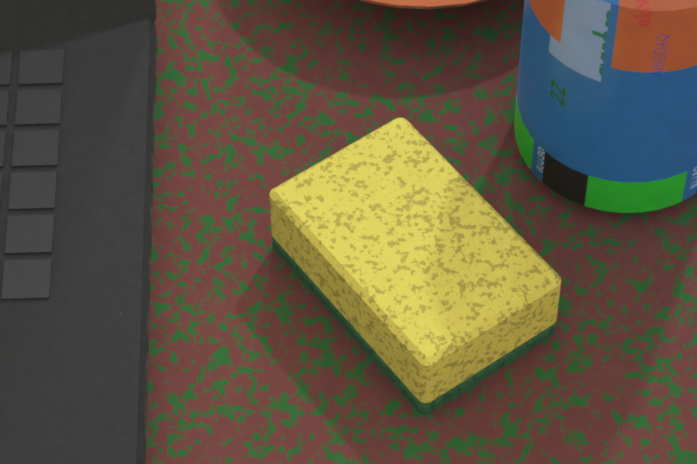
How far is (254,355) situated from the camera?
0.727 m

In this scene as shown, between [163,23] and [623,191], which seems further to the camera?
[163,23]

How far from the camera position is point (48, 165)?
2.496 ft

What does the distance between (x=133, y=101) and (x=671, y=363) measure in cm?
21.4

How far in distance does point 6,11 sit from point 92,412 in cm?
17.8

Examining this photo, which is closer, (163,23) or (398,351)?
(398,351)

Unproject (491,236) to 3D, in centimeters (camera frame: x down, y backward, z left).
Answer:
(0.2, -71.6, -4.7)

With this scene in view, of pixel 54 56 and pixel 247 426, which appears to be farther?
pixel 54 56

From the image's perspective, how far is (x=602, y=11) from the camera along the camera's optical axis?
67.9 centimetres

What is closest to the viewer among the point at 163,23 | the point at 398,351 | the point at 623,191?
the point at 398,351

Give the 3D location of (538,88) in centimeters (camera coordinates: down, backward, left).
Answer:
(-4.9, -73.2, -6.4)

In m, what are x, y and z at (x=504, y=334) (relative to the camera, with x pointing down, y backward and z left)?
(0.033, -0.707, -0.051)

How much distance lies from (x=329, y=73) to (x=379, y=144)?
0.071 meters

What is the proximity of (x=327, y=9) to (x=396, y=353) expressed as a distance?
17.3 cm

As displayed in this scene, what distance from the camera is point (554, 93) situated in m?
0.724

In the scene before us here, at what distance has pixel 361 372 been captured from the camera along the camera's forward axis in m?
0.723

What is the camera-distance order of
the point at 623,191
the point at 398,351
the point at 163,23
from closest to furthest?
the point at 398,351 → the point at 623,191 → the point at 163,23

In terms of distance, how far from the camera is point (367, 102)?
0.794 m

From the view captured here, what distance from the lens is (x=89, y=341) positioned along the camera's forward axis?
71.7 cm

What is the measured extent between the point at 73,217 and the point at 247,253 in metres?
0.061

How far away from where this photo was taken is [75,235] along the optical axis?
0.743 metres

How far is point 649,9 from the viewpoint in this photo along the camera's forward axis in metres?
0.672

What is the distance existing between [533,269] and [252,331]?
0.098 meters
